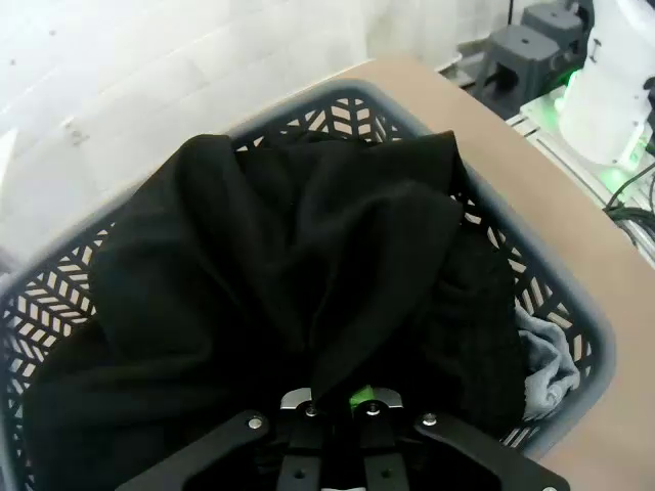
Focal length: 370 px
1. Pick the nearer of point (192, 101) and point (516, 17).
Should be point (192, 101).
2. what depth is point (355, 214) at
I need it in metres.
It's roughly 0.116m from the lens.
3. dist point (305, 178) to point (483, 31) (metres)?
Looks like 2.162m.
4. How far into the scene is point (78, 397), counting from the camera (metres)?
The camera is 0.112m from point (78, 397).
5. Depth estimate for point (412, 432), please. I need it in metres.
It's about 0.090m away.
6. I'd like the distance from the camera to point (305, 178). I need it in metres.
About 0.140m from the camera.
